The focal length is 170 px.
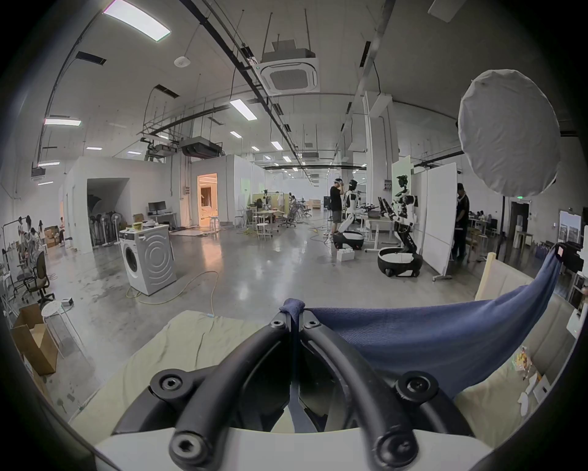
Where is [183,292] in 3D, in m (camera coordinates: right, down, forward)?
(-1.469, 0.756, 1.935)

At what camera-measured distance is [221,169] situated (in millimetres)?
6361

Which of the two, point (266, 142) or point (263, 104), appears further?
point (266, 142)

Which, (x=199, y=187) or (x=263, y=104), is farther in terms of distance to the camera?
(x=199, y=187)

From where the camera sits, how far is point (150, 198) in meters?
5.150

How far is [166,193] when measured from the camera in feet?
19.192

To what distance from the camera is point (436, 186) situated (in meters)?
2.298

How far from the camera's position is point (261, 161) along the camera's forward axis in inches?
285.52

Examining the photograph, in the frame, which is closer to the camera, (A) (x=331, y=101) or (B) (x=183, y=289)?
(B) (x=183, y=289)

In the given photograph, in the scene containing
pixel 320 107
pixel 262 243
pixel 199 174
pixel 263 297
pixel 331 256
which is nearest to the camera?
pixel 263 297

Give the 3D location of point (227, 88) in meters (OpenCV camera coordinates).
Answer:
(-1.791, -3.925, 3.336)

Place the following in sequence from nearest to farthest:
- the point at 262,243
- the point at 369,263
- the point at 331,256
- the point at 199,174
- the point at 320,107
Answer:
the point at 369,263
the point at 331,256
the point at 262,243
the point at 320,107
the point at 199,174

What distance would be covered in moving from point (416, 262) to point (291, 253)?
2.434 metres

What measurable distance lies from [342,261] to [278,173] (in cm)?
523.0

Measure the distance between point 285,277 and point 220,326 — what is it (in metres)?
1.804

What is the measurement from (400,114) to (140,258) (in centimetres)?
852.3

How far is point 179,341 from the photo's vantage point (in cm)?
64.0

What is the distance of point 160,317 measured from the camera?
1.352 meters

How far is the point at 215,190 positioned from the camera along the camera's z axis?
6.687 m

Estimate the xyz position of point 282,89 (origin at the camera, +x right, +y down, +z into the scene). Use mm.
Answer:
(-226, -2758, 2536)

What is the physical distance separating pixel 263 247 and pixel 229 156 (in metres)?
4.389

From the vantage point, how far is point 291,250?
3.974 m

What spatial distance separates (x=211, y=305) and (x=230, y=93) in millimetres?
5073
